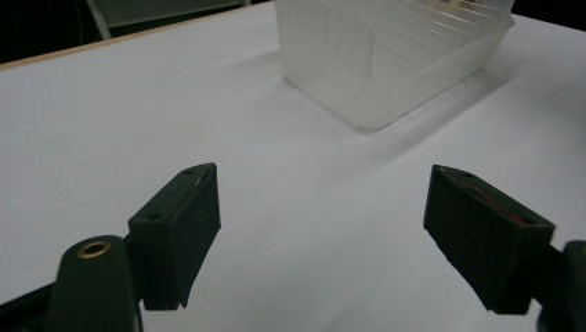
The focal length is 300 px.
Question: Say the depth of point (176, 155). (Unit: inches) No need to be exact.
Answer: 9 in.

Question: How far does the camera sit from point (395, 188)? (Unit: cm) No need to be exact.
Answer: 22 cm.

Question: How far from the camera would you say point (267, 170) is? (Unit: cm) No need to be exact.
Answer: 23 cm.

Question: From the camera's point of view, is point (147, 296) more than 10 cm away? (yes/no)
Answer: No.

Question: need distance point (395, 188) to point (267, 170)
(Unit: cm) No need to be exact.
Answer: 10 cm.

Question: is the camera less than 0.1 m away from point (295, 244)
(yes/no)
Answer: No.

